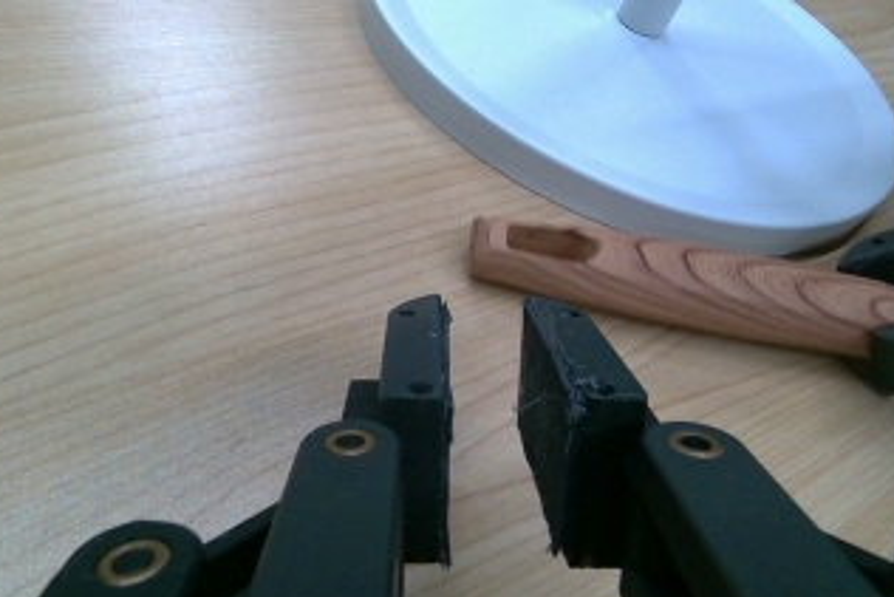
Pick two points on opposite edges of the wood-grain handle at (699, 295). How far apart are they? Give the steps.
True span ≈ 2.0 cm
Opposite edges: (693, 330), (708, 249)
Apparent span = √((708 - 693)² + (330 - 249)²) = 82 px
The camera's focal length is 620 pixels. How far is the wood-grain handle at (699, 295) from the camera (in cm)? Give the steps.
Distance = focal length × true span / apparent span = 620 × 2.0 / 82 = 15.1 cm
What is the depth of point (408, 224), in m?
0.15
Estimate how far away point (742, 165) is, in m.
0.19
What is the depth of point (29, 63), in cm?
15.5
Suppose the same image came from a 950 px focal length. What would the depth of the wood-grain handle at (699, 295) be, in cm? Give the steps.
Distance = focal length × true span / apparent span = 950 × 2.0 / 82 = 23.2 cm
